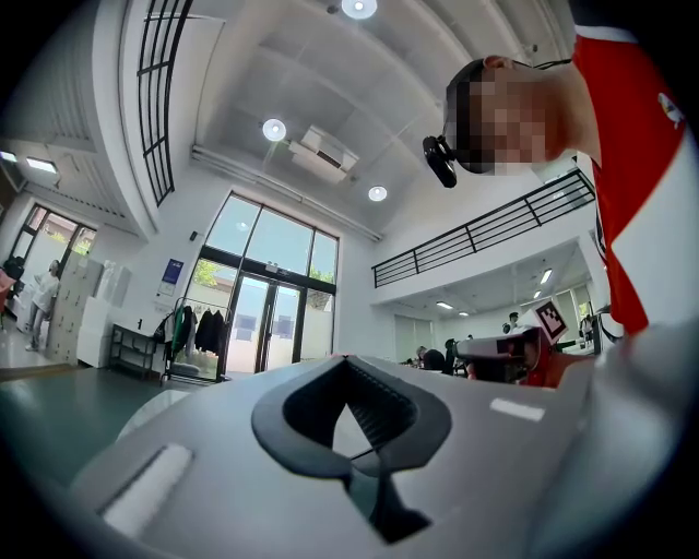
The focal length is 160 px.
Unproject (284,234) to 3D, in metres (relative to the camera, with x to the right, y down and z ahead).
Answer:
(-1.747, -1.198, 4.391)

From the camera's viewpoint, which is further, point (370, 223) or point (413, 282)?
point (370, 223)

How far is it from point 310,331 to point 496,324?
7.365 metres

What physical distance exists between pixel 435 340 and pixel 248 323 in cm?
795.2

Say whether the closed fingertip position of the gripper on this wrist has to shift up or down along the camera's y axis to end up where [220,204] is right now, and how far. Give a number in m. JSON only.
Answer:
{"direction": "up", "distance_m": 1.728}

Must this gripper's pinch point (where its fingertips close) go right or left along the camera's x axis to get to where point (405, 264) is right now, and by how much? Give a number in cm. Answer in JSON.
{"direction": "right", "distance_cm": 173.3}

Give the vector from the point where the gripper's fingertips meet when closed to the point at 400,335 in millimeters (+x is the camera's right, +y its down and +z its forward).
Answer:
(1981, 2146, 5650)

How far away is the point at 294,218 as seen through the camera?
4685 millimetres

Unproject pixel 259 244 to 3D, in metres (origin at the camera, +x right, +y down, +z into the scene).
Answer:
(-2.197, -0.825, 3.828)

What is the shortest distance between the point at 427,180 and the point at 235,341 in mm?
7046

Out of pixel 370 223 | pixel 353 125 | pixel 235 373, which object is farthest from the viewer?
pixel 370 223

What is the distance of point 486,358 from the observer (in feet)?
0.634

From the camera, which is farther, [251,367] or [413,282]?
[413,282]

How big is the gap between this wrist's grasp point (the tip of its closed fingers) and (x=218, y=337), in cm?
324.2

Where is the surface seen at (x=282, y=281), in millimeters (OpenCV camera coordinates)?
(-1573, 109, 3871)

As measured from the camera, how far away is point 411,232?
4852 millimetres

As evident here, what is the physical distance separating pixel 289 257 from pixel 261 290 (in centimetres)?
121.3

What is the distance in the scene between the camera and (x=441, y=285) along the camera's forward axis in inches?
143.12

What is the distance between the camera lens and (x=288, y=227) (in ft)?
14.953

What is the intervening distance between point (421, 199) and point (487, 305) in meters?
4.976

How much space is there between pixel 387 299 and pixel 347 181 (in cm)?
405.4

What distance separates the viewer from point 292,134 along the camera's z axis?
3477 millimetres

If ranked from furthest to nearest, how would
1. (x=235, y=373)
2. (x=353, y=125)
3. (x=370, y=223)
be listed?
1. (x=370, y=223)
2. (x=353, y=125)
3. (x=235, y=373)

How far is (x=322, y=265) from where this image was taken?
4.893m

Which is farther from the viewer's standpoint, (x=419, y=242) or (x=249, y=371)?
(x=419, y=242)

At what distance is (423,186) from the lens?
4.911m

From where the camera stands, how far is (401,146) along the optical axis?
3942 mm
